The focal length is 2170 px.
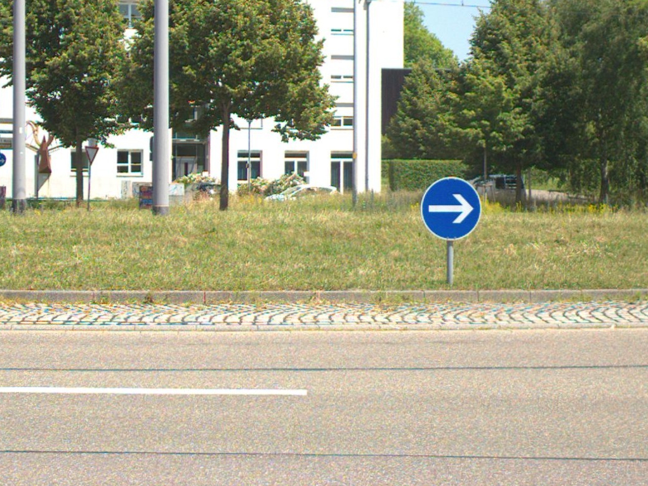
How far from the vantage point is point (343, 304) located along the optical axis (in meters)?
19.3

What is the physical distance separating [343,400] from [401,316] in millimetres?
5280

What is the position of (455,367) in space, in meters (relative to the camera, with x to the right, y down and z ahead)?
(0.90, 0.85, 14.98)

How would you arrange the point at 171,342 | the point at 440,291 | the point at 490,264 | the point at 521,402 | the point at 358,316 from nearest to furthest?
the point at 521,402, the point at 171,342, the point at 358,316, the point at 440,291, the point at 490,264

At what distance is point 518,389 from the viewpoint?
44.9 feet

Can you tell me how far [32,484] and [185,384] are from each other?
13.2ft

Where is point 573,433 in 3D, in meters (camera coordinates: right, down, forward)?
(1.33, 1.01, 11.75)

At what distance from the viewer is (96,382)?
13.8 m

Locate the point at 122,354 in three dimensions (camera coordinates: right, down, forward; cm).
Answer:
(-145, 80, 1556)

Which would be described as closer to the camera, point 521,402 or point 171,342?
point 521,402

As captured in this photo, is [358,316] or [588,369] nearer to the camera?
[588,369]

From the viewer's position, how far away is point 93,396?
13.0 m

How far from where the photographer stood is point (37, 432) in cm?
1150

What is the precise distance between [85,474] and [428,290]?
1066cm

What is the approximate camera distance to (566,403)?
12952 mm

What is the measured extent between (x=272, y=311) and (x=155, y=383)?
4879 millimetres

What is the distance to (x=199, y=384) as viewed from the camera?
45.4 feet

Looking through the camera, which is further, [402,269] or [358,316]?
[402,269]

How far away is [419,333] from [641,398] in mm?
4527

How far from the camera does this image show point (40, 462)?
10.4 metres

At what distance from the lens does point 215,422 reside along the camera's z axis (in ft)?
39.4

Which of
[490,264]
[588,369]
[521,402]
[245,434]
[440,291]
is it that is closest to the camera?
[245,434]

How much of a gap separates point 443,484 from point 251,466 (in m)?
0.97
